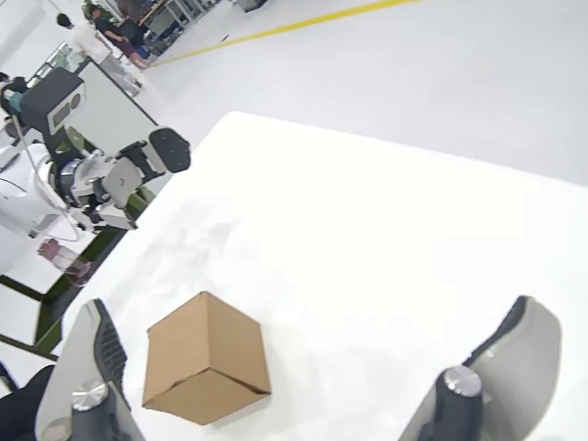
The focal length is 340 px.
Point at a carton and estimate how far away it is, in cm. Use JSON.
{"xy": [206, 359], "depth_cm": 26.6}
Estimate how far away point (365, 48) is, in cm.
185.6
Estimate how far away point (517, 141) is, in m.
1.018
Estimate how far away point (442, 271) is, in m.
0.266
